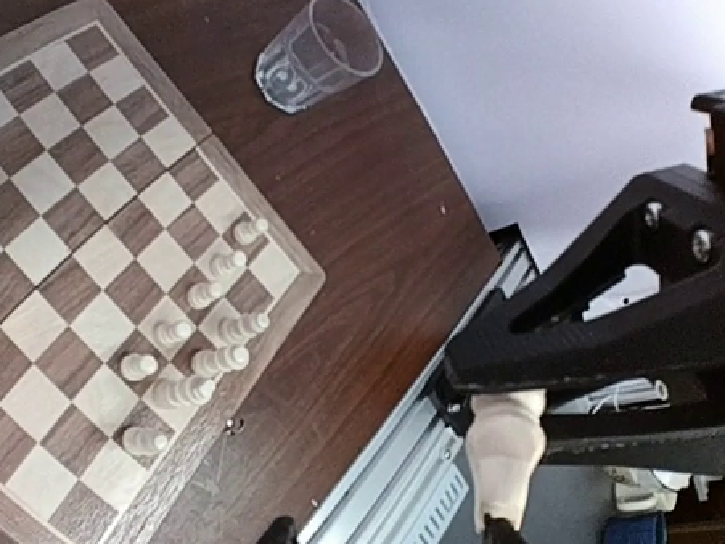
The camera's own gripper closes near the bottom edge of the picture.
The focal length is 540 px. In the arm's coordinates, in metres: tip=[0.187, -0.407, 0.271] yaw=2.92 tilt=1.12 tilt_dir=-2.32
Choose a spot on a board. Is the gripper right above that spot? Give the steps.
Board: pixel (49, 193)
Where the gripper would land: (74, 494)
Offset right in the picture ≈ -0.054 m
Offset up in the picture ≈ 0.162 m
Picture right, in the arm's axes = (cos(yaw), sin(yaw)) = (cos(2.92), sin(2.92)) = (-0.976, 0.220)
Picture up, in the arm's axes = (-sin(yaw), cos(yaw)) = (-0.220, -0.976)
Move = offset right × picture right + offset up × picture up = -0.054 × (-0.976, 0.220) + 0.162 × (-0.220, -0.976) = (0.017, -0.170) m
Target = tip + move = (0.187, -0.407) + (0.017, -0.170) = (0.204, -0.577) m
Length of the move = √(0.017² + (-0.170)²) = 0.171 m
Lined up (within 0.02 m)? 0.171 ≥ 0.02, so no
